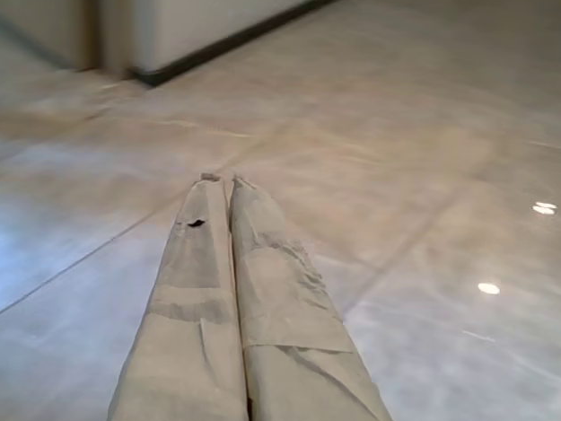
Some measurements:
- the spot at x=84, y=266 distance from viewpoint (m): 1.00
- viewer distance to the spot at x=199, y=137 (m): 1.37
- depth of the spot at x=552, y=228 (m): 1.27
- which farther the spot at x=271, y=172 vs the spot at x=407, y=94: spot at x=407, y=94
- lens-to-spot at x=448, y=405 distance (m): 0.91
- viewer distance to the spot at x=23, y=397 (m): 0.79
